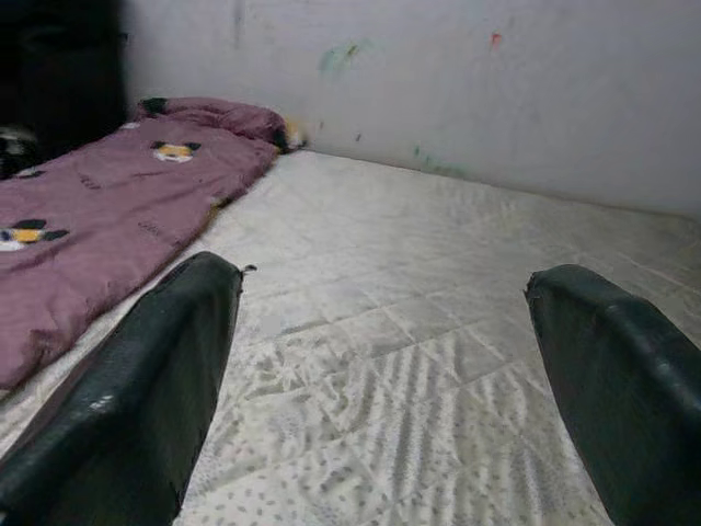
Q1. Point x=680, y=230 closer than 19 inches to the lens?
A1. no

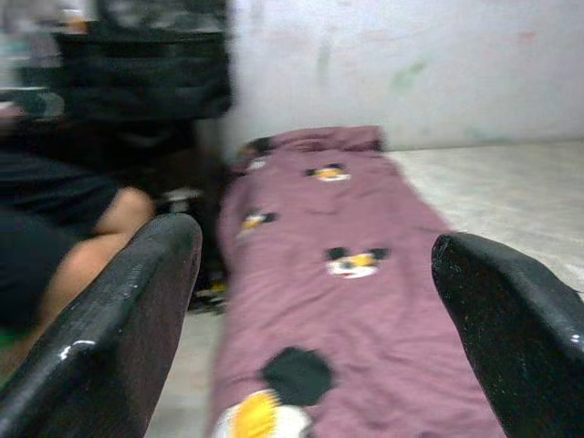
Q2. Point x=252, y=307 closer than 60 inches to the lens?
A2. yes

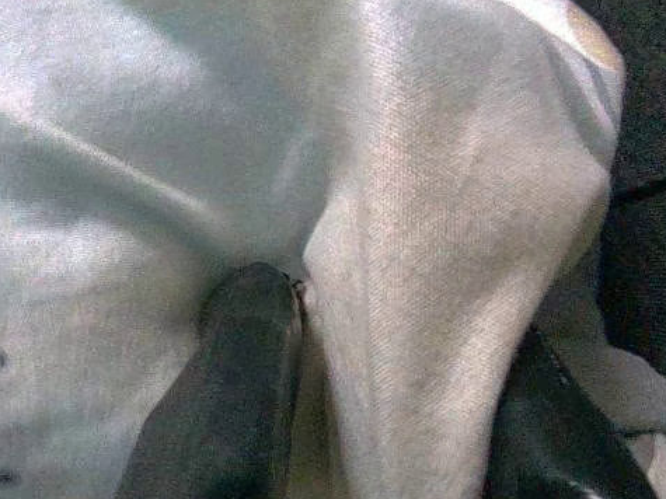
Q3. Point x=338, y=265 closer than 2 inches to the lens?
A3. no

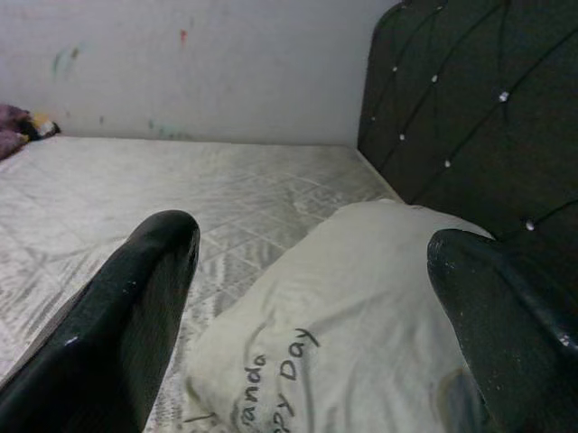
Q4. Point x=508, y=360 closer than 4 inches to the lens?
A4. yes

